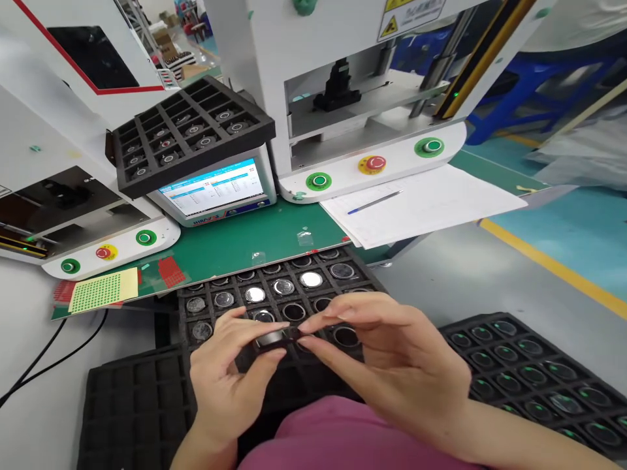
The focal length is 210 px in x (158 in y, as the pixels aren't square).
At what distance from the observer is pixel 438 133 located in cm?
60.5

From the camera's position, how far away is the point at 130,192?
0.290 metres

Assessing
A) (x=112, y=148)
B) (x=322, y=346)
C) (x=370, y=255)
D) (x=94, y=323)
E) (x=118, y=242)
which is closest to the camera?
(x=322, y=346)

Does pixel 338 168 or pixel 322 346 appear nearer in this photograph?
pixel 322 346

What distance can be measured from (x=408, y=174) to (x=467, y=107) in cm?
16.8

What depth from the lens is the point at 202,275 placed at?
452mm

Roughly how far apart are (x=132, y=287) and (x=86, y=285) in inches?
6.69

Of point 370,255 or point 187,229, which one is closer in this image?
point 187,229

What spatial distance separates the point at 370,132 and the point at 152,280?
2.430 ft

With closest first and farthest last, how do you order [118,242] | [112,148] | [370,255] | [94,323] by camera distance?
1. [112,148]
2. [118,242]
3. [94,323]
4. [370,255]

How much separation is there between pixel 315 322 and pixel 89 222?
2.298 ft

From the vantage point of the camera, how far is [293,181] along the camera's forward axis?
539mm

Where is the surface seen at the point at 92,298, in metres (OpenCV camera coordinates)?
(-0.569, 0.233, 0.382)

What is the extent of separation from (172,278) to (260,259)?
232 mm

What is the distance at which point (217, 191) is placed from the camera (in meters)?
0.444

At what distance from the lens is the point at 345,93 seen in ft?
1.730

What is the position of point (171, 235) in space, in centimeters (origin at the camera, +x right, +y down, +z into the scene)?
(-36.5, 0.3, 47.1)

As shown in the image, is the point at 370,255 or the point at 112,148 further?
the point at 370,255

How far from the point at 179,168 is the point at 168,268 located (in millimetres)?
339

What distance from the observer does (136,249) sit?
0.432 meters

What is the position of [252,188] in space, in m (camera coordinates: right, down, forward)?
(-0.139, -0.149, 0.485)

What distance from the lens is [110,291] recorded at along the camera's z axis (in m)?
0.398

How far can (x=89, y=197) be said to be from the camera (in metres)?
0.381
